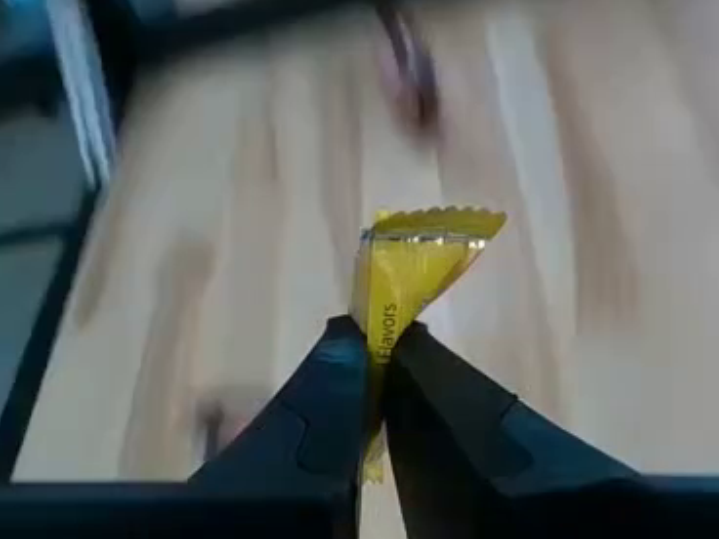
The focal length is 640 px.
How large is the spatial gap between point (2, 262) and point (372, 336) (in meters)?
0.417

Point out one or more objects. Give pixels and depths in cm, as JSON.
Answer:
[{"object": "small yellow candy", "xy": [417, 270], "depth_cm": 9.4}]

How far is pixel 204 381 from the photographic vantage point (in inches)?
12.48

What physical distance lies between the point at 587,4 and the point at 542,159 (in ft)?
0.444

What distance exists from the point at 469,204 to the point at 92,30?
318 millimetres

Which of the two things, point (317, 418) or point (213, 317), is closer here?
point (317, 418)

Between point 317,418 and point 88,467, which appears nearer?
point 317,418

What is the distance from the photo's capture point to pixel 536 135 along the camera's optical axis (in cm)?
35.0

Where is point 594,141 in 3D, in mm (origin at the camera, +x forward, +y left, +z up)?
(337, -124, 68)

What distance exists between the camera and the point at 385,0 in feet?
1.536

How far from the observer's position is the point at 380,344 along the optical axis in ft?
0.307

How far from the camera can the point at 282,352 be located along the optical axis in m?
0.314

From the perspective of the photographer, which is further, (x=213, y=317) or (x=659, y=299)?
(x=213, y=317)

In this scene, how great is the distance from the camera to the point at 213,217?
0.384m

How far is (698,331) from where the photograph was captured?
0.264m

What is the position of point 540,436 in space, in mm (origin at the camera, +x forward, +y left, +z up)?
(67, -19, -17)

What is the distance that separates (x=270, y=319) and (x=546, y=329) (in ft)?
0.448

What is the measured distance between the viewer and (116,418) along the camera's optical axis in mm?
319
